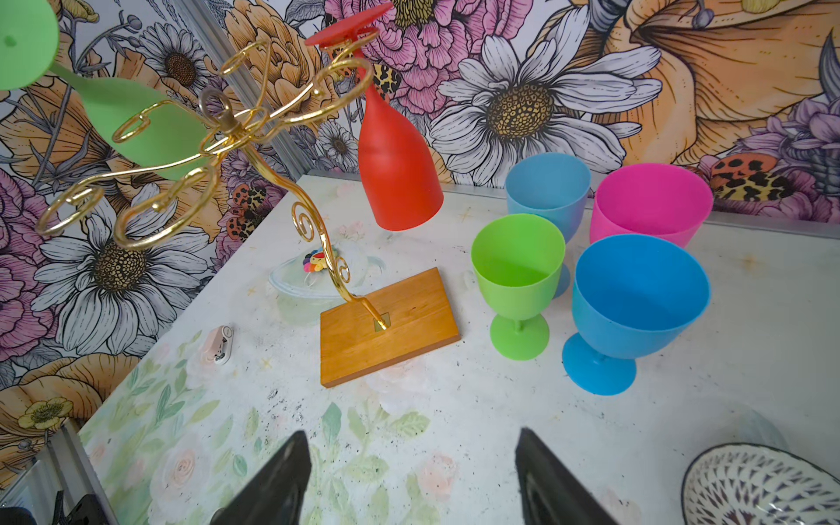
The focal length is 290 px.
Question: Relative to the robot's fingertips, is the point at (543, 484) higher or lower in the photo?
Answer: lower

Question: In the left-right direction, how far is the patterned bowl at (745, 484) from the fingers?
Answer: 0.282 m to the right

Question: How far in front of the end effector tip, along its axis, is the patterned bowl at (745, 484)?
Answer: 0.082 m

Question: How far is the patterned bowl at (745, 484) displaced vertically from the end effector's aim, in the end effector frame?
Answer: 0.166 m down

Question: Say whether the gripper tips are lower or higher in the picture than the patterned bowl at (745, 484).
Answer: higher

